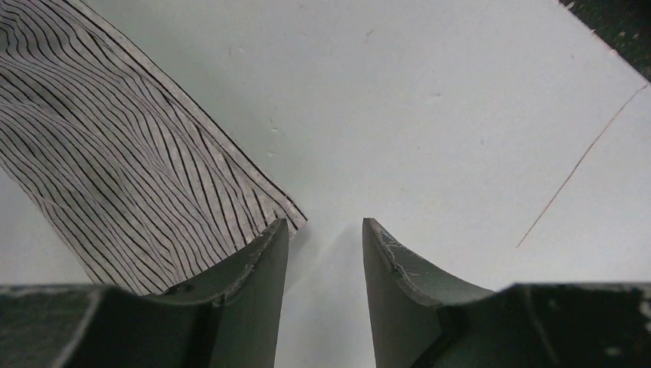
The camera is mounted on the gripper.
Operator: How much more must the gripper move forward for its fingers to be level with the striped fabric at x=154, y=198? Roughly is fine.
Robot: 2 inches
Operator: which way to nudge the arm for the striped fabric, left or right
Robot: Left
